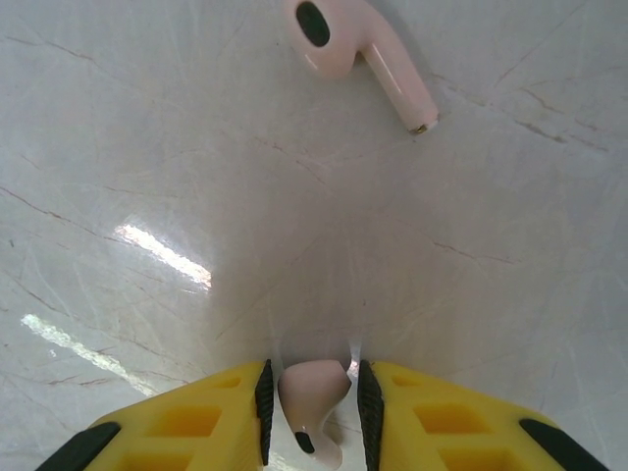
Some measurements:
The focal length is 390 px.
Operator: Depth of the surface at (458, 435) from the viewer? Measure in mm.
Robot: 58mm or so.
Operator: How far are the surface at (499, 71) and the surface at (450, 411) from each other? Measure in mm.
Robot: My estimate is 62mm.
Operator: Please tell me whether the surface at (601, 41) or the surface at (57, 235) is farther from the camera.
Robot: The surface at (57, 235) is deeper.
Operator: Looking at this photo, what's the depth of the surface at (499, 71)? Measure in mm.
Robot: Roughly 69mm from the viewpoint.
